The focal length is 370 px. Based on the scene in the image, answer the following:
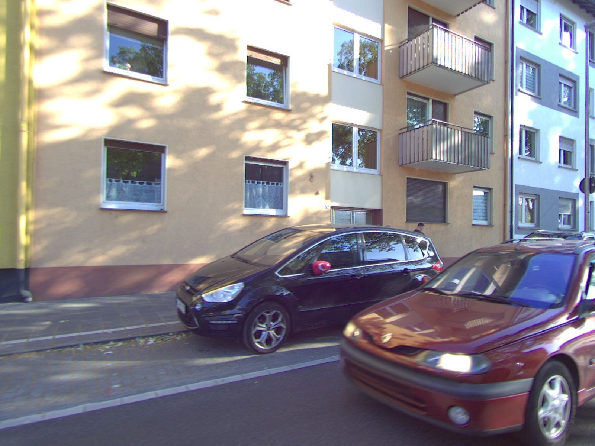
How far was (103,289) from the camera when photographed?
7.68 meters

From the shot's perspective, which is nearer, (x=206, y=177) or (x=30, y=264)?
(x=30, y=264)

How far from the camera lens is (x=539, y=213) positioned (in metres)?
16.6

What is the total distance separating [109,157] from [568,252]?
39.5ft

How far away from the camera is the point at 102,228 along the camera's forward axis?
769 cm

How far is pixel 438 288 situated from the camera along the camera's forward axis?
3.95m

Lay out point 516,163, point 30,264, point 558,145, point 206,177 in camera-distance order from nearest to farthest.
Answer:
point 30,264 → point 206,177 → point 516,163 → point 558,145

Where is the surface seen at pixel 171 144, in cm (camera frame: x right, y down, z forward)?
(-288, -173, 842)

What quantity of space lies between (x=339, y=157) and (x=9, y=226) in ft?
32.7

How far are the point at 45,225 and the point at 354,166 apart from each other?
8.10 metres

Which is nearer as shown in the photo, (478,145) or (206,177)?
(206,177)

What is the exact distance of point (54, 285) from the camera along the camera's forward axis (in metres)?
7.25

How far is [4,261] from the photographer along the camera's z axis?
22.2 feet

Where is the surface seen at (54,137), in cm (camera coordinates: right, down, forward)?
(-481, -163, 725)

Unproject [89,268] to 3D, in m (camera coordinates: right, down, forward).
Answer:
(-4.30, 0.90, 7.56)

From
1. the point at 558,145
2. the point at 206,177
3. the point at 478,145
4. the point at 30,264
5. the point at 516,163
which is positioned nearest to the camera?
the point at 30,264

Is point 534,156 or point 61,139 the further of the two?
point 534,156

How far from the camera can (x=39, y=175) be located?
7144 millimetres

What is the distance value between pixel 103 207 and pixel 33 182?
1286 mm

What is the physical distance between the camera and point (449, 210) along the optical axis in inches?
528

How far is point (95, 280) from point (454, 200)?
11.8 m

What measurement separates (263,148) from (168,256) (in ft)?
11.6

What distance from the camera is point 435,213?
13.2 metres
